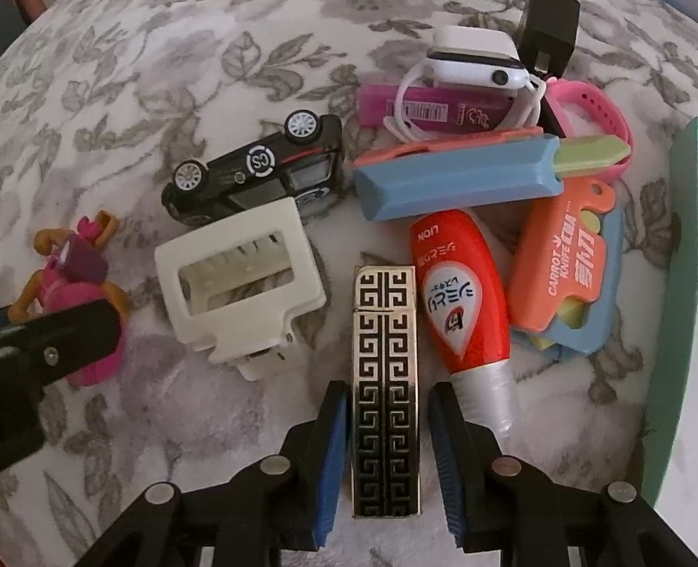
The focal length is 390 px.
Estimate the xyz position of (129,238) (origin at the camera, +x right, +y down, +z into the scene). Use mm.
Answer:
(-103, -21, 158)

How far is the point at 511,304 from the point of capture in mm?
114

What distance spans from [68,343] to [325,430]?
0.080m

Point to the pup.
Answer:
(79, 277)

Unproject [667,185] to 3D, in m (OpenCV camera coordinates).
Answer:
(0.162, -0.053, 0.143)

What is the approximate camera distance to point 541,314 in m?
0.109

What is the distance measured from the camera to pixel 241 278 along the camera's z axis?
13.9 centimetres

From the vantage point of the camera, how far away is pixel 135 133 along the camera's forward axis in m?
0.183

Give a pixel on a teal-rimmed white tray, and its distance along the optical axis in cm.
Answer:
(675,290), 11.4 cm

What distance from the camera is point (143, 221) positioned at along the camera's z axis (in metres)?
0.161

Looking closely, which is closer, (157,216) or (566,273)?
(566,273)

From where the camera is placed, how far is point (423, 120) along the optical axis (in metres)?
0.157

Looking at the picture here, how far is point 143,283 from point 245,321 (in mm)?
68

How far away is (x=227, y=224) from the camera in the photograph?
118 millimetres

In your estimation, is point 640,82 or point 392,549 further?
point 640,82

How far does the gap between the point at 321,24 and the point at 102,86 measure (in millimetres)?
162

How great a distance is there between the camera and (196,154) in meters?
0.171

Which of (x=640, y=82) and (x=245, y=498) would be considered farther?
(x=640, y=82)

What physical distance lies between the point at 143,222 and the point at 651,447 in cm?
22.5
